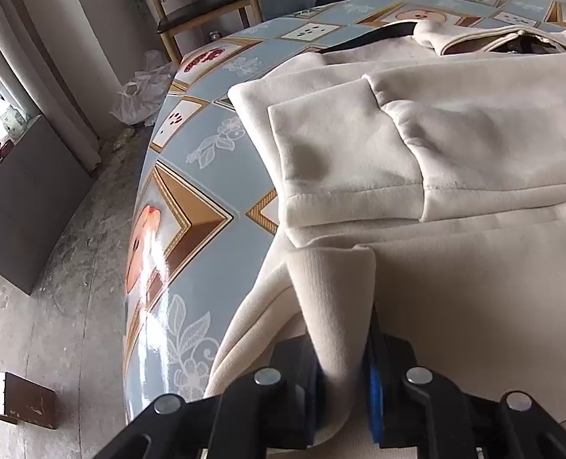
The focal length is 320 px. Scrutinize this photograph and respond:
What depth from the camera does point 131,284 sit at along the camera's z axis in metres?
0.204

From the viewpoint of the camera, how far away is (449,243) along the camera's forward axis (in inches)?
4.50

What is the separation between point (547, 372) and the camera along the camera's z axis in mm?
78

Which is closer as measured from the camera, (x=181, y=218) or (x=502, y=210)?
(x=502, y=210)

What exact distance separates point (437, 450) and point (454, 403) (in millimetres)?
15

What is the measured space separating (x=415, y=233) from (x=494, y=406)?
77mm

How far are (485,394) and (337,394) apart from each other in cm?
5.6

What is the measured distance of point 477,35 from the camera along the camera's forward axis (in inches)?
7.89

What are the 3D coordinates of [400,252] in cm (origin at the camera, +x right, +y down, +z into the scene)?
(4.5, 0.9, 11.9)

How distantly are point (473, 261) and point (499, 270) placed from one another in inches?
0.47

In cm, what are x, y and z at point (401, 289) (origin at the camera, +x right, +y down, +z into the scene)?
(4.4, 2.3, 11.4)

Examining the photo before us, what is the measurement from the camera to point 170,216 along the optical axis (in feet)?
0.687

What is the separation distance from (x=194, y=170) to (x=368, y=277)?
17.6cm

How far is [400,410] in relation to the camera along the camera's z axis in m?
0.064

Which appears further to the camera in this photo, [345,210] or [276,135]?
[276,135]

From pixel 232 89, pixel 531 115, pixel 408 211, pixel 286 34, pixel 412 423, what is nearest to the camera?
pixel 412 423

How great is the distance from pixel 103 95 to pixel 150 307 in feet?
5.007

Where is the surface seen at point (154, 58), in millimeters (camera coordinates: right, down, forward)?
(-671, -844, 1366)

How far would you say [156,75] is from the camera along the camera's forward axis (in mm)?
1284

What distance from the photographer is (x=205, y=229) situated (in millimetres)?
190

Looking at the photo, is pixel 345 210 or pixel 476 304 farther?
pixel 345 210

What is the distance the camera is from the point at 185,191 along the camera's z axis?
0.218m

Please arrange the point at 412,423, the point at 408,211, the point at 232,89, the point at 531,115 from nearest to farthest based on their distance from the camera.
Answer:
the point at 412,423 < the point at 408,211 < the point at 531,115 < the point at 232,89
